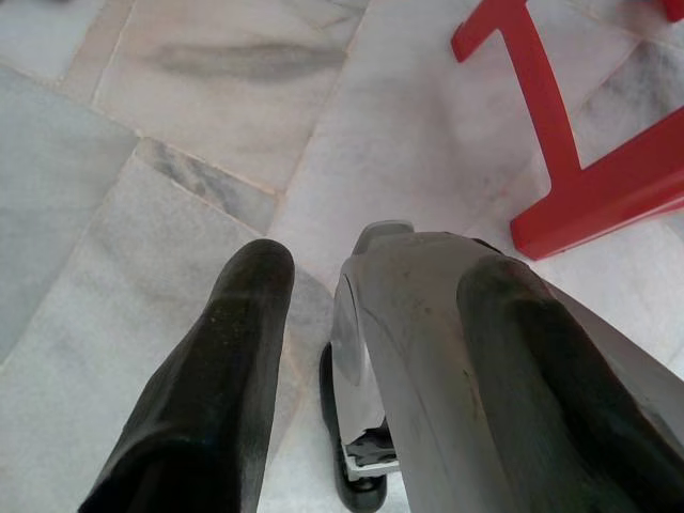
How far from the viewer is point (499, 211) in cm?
58.0

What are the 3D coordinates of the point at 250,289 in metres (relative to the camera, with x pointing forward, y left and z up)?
(0.077, 0.017, -0.005)

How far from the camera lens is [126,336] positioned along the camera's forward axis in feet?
1.743

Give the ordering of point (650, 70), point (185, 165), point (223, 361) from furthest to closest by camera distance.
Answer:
1. point (650, 70)
2. point (185, 165)
3. point (223, 361)

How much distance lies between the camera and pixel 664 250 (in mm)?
592

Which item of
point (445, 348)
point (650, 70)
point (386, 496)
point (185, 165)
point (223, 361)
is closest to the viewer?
point (223, 361)

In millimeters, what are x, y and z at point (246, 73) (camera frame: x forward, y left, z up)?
(583, 133, 251)

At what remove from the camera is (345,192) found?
0.568m

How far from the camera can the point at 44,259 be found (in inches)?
21.04

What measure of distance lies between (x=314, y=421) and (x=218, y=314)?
19.56 inches

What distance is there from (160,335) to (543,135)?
1.640ft

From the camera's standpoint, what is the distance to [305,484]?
0.520 m

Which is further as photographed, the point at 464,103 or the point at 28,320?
the point at 464,103

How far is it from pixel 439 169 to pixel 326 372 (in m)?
0.302

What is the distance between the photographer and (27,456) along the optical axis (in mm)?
504

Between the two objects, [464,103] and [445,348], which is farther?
[464,103]

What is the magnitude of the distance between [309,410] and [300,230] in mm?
223

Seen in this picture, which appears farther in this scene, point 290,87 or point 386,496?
point 290,87

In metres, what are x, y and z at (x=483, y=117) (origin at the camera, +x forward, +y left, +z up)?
(0.596, -0.189, 0.196)

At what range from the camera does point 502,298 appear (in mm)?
82

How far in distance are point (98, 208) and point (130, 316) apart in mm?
143

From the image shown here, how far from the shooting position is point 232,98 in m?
0.577
